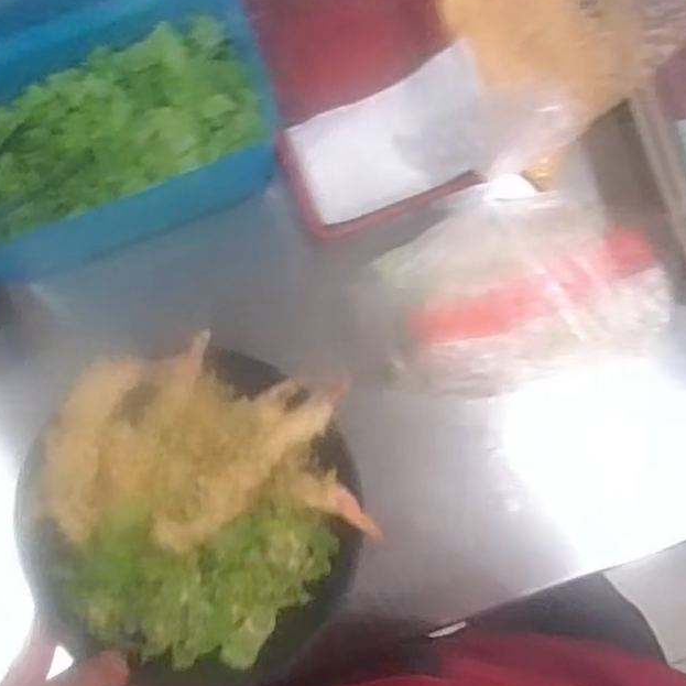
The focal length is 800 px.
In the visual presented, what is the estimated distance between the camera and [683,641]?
1264 mm

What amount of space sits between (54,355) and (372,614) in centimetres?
30.2

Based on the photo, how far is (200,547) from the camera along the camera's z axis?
1.400 ft

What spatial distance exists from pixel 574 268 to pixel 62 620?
0.35m

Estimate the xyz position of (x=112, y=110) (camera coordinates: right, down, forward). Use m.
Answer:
(-0.141, -0.139, 0.509)

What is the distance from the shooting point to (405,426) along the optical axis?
0.54 m

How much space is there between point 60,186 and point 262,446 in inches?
8.63

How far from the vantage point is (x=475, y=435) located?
21.02 inches

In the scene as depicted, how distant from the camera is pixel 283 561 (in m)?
0.43

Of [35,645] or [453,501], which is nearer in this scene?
[35,645]

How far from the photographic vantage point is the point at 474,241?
47.2 centimetres

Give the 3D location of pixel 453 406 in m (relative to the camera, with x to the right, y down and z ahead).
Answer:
(0.073, 0.045, 0.536)

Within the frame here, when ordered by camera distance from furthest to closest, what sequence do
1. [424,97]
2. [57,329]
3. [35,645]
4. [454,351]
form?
[57,329] > [424,97] > [454,351] > [35,645]

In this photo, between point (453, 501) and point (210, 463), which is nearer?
point (210, 463)

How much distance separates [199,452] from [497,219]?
0.21 metres

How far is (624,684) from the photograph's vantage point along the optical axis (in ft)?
1.68

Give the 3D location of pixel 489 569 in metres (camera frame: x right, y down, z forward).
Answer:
(0.097, 0.153, 0.522)

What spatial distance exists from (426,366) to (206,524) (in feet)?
0.51

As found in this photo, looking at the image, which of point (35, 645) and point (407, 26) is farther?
point (407, 26)

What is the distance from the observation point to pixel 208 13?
0.52 m

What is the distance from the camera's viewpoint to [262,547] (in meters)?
0.44

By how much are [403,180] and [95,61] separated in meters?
0.21

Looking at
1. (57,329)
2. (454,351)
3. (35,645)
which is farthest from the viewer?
(57,329)
